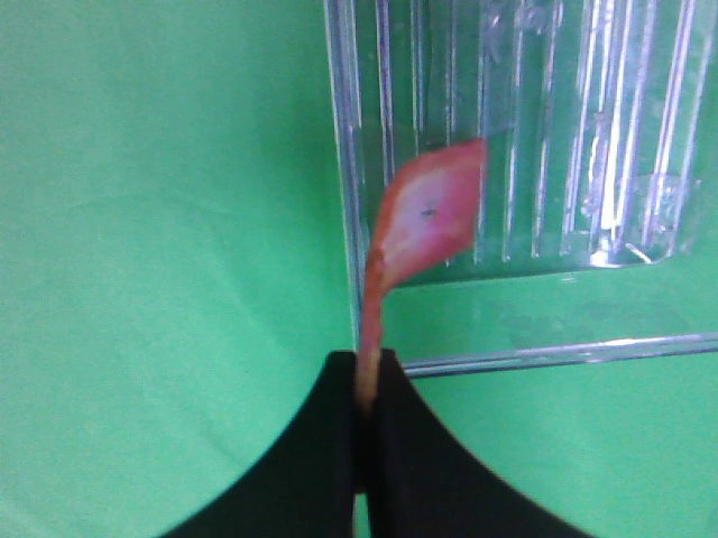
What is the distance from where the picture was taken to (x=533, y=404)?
0.245 metres

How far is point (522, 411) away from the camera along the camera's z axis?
24.6 cm

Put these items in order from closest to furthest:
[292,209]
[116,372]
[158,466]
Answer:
[292,209], [116,372], [158,466]

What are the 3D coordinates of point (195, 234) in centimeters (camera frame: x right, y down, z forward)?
(-5.9, -0.4, 20.3)

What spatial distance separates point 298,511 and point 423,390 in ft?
0.594

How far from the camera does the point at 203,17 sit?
17.4cm

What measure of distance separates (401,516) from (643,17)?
0.181 m

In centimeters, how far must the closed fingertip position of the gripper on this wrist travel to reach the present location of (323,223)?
9.4

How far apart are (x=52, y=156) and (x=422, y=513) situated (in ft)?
0.584

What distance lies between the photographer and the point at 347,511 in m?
0.065

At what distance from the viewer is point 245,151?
19.2 centimetres

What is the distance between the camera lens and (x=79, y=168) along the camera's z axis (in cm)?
19.1

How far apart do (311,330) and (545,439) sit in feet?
0.398

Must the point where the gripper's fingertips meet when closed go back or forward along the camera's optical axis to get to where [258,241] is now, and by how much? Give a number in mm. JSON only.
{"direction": "forward", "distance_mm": 85}

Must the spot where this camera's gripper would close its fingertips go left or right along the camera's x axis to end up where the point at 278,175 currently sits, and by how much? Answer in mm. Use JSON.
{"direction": "left", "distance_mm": 28}

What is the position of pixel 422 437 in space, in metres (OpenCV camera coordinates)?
(0.010, 0.029, 0.082)

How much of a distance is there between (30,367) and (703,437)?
0.968 feet

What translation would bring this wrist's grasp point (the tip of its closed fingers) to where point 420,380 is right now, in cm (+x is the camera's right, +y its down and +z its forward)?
(2.7, 2.6, 11.5)

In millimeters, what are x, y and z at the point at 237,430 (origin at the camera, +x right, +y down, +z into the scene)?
(-52, 81, 240)

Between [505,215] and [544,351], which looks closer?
[544,351]

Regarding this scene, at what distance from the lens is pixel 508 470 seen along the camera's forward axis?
0.259 meters

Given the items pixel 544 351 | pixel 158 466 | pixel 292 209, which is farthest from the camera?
pixel 158 466

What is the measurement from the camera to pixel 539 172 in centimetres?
20.1

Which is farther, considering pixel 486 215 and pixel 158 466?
pixel 158 466

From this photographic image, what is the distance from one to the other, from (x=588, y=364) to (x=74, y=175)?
21.5cm

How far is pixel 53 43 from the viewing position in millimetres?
175

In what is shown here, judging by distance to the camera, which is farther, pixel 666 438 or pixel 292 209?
pixel 666 438
